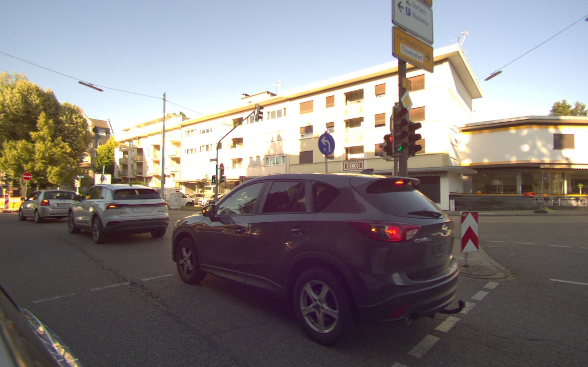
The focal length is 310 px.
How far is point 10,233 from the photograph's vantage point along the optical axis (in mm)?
11048

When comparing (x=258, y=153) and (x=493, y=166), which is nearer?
(x=493, y=166)

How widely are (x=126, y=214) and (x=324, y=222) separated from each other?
574 centimetres

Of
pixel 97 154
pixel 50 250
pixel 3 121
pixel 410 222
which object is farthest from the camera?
pixel 97 154

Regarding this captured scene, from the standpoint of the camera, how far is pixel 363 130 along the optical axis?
99.0ft

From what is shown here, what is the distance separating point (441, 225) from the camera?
2.71m

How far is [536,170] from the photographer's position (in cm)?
2703

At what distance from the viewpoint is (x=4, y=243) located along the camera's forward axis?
8929 millimetres

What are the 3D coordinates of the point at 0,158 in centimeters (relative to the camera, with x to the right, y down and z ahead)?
(-4127, -334, 4365)

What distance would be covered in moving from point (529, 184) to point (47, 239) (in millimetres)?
38416

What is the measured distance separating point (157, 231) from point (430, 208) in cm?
770

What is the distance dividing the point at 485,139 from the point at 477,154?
56.6 inches

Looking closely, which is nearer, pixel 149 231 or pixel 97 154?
pixel 149 231

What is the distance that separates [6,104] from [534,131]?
59.0m

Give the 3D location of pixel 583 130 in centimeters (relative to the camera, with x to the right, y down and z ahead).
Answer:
(2419, -417, 2516)

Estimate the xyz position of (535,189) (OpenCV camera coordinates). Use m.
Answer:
(24.53, 0.68, 30.47)

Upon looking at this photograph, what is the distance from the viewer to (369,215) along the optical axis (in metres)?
2.65

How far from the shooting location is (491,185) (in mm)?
32079

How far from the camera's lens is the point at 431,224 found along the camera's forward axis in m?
2.64

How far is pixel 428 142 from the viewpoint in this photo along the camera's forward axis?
2589 cm

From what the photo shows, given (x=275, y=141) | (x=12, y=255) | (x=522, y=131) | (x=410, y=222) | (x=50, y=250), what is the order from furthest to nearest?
(x=275, y=141)
(x=522, y=131)
(x=50, y=250)
(x=12, y=255)
(x=410, y=222)

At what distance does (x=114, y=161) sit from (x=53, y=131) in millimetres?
21527

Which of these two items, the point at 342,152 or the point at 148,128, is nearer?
the point at 342,152
